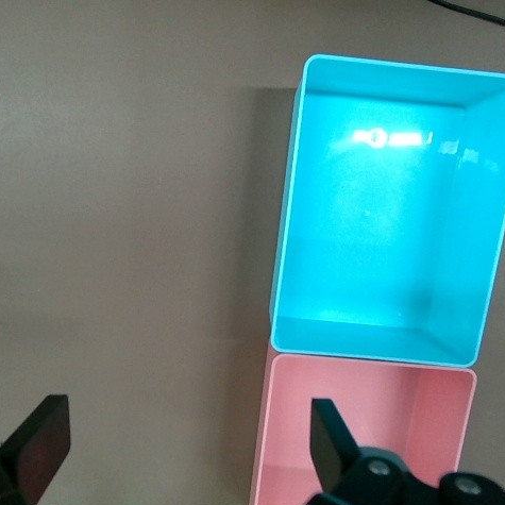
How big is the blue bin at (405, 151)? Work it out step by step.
Actual size ≈ 32.4 cm
Opposite edges: (382, 359), (418, 64)
Size in the image = √((418 - 382)² + (359 - 64)²) = 297 px
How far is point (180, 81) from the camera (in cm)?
51.2
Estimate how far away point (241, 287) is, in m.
0.56
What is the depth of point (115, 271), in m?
0.56
